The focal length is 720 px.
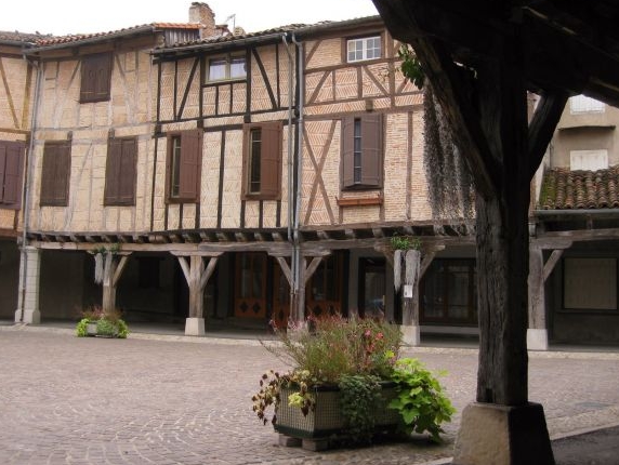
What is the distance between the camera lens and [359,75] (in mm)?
16404

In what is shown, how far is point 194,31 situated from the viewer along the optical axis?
1953 cm

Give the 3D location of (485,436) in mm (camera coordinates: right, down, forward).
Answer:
(1185, 1375, 4898)

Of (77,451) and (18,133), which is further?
(18,133)

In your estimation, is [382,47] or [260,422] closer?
[260,422]

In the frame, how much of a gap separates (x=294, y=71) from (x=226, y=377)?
350 inches

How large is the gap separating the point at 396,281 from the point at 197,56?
25.1ft

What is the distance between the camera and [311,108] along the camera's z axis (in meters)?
16.8

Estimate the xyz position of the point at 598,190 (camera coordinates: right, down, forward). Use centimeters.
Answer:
(597, -86, 1491)

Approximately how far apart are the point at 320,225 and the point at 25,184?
9.01 metres

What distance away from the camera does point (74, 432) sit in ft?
20.7

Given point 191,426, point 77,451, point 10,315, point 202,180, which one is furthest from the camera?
point 10,315

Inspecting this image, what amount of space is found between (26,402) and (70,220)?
12.5 meters

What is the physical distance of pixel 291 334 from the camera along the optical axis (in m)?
6.34

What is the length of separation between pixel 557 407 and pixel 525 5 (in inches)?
193

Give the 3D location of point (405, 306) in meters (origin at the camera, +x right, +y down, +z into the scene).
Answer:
(2.09, 1.62, 15.82)

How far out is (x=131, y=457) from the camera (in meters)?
5.40

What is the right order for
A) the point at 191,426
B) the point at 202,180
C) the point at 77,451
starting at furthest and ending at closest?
the point at 202,180 > the point at 191,426 > the point at 77,451

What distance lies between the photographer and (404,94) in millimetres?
15845

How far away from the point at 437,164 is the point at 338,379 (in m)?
1.92

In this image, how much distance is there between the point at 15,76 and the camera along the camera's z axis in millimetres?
20166

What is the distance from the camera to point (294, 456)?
18.5 ft

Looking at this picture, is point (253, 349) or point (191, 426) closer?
point (191, 426)
